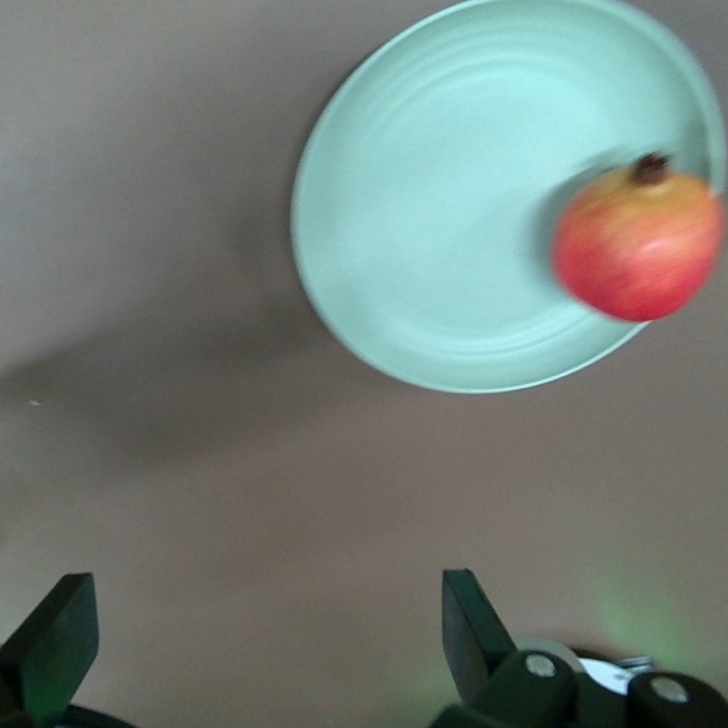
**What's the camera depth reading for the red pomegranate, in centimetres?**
27.4

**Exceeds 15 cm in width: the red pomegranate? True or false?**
False.

